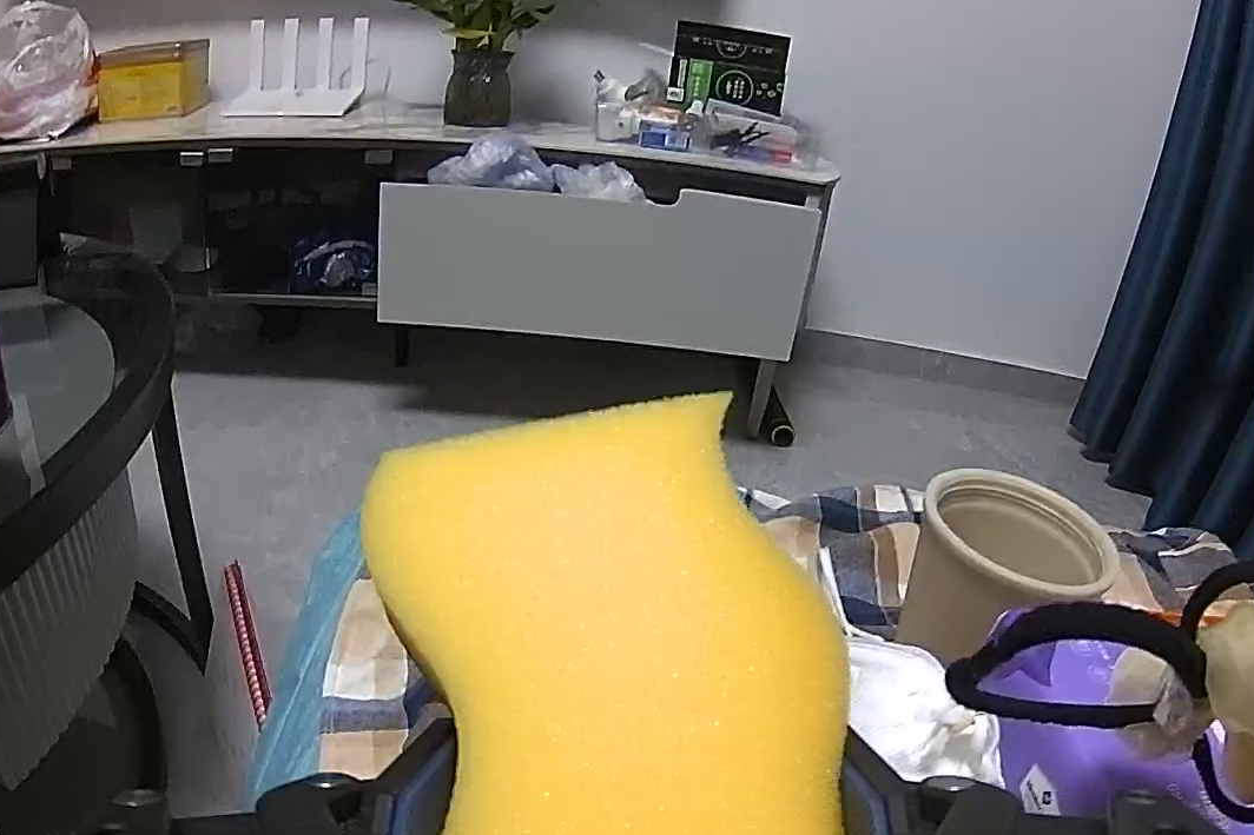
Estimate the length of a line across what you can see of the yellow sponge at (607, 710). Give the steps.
Real span: about 5.8 cm
Opposite edges: (457, 736), (848, 671)
Span in the image = sqrt((848 - 457)^2 + (736 - 671)^2) = 396 px
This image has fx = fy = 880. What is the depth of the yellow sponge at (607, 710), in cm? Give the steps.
Depth = focal length * real span / span in the image = 880 * 5.8 / 396 = 12.9 cm
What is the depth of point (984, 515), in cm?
38.3
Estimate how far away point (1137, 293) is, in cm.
149.3
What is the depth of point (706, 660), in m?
0.123
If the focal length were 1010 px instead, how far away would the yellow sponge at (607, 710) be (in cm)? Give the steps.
Depth = focal length * real span / span in the image = 1010 * 5.8 / 396 = 14.8 cm
